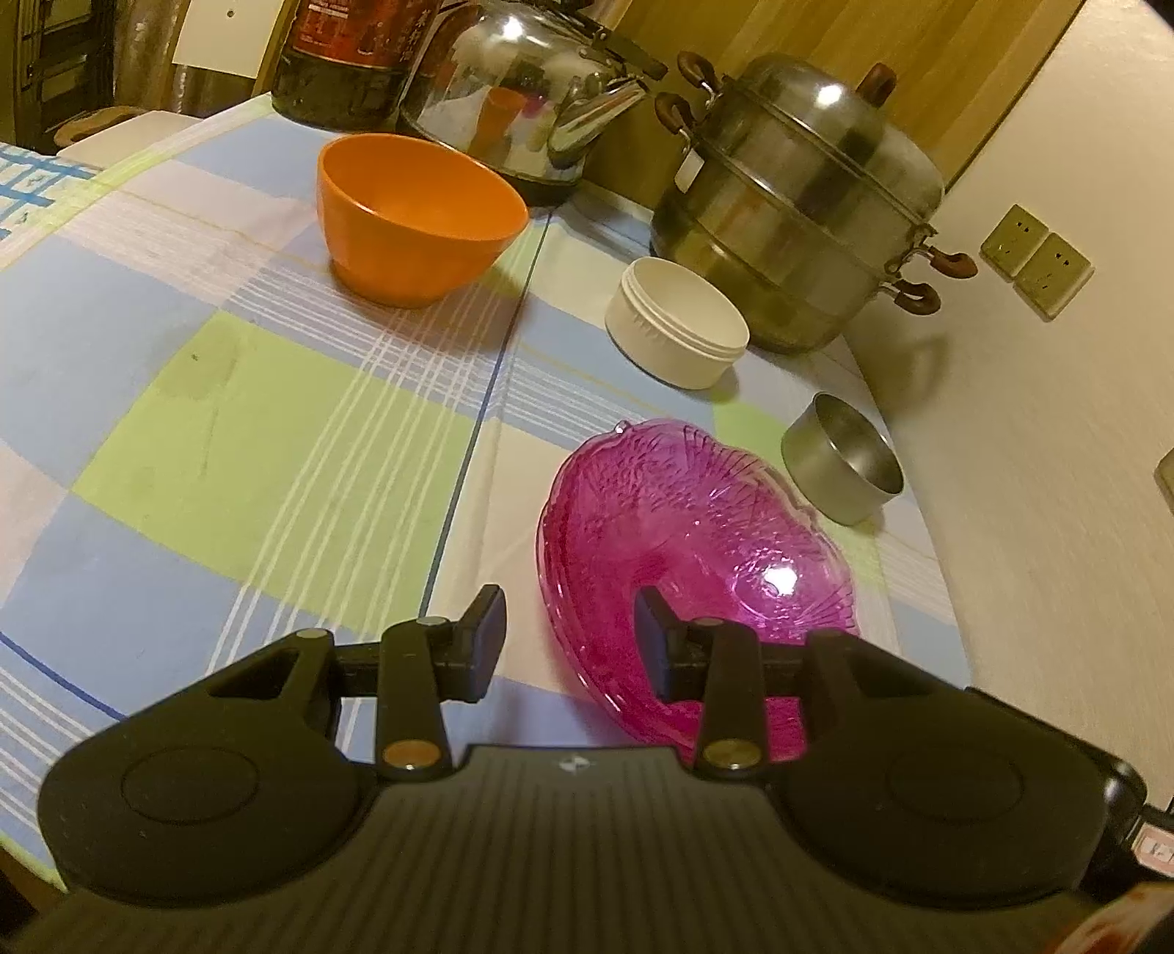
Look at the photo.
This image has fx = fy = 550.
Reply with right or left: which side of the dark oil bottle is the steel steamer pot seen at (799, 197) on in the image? right
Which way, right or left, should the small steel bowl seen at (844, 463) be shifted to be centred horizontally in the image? left
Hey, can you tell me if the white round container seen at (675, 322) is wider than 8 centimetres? yes
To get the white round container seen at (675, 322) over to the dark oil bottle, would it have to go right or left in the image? left
